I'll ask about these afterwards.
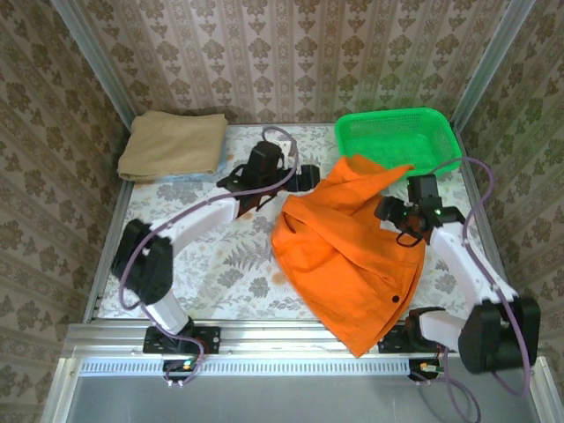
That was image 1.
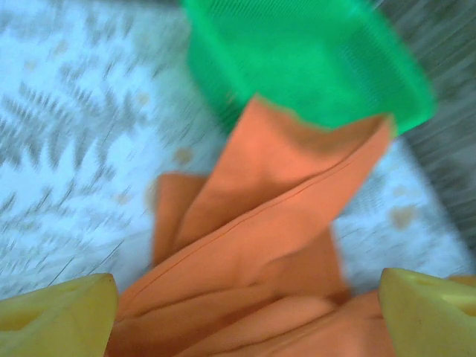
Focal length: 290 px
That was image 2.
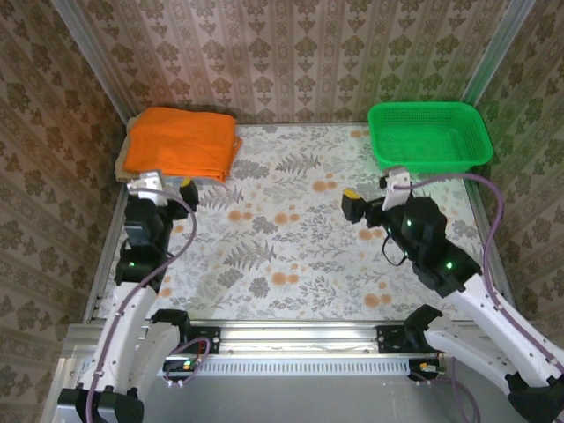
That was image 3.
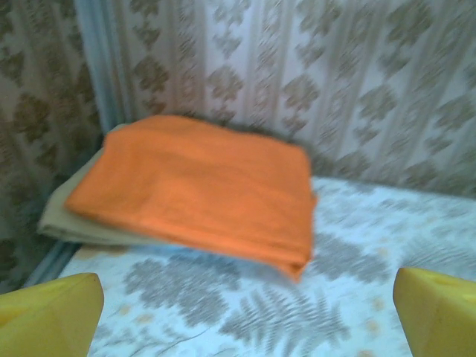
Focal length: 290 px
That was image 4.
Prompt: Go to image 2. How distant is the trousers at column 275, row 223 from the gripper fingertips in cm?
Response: About 17.3 centimeters.

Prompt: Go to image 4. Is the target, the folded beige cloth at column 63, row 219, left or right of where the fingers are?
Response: left

